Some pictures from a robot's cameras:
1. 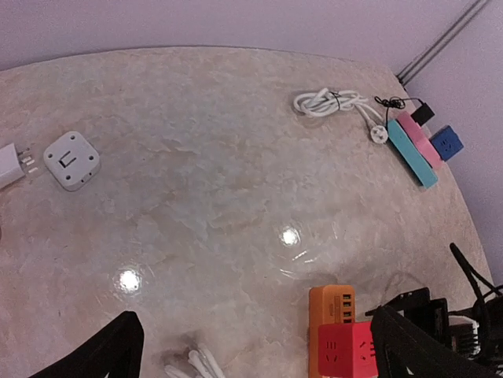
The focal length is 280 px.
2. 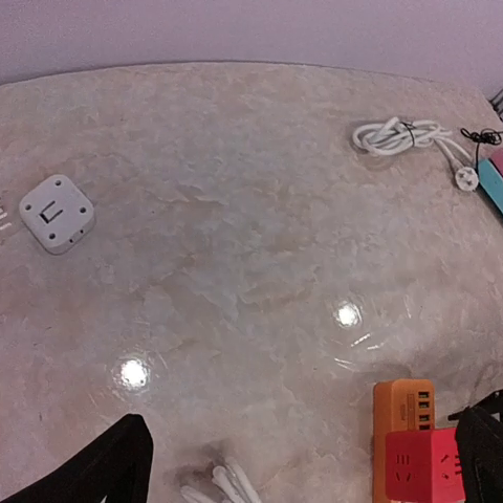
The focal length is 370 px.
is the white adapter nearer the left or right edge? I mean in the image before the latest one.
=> left
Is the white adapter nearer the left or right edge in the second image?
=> left
